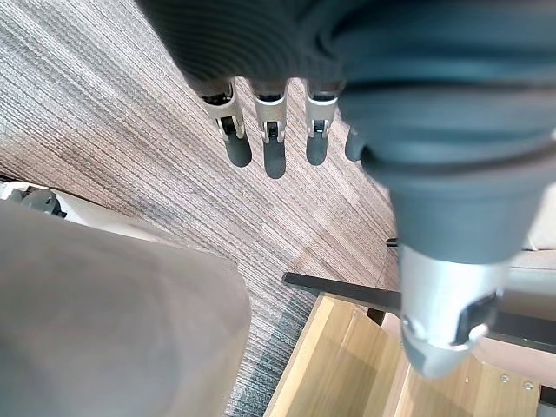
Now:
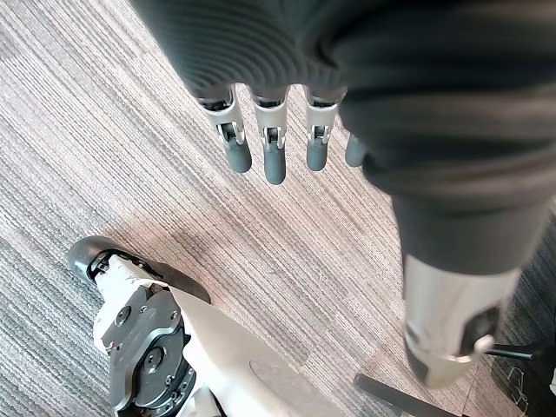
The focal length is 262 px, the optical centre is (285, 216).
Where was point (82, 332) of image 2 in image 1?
out of view
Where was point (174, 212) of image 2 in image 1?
[56, 130]
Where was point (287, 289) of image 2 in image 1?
[210, 207]
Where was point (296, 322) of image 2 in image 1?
[223, 236]
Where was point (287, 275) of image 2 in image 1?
[209, 194]
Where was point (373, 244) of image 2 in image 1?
[296, 160]
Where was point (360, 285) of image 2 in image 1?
[284, 199]
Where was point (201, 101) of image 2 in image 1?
on the gripper
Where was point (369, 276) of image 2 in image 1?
[293, 190]
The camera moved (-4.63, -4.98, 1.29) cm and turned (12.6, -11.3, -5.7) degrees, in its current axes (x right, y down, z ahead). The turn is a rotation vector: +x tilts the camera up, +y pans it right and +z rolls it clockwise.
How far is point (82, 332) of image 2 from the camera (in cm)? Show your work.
In image 1: out of view, so can't triangulate
Depth ≈ 36.0 cm
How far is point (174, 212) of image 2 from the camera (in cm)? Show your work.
In image 1: (56, 130)
Lens distortion: small
Corrected for the turn = (56, 130) rotated by (-12.6, 11.3, 5.7) degrees = (148, 181)
Shift in y = 181 - 212 = -31 px
Pixels from centre = 181 - 216 = -35 px
Depth = (focal length · move down - pixels from centre · move ahead) / shift = (262 · (-4.98) - (-35) · 1.29) / (-31) = (-1304.76 - (-45.15)) / (-31) = -1259.61 / (-31) = 40.6 cm
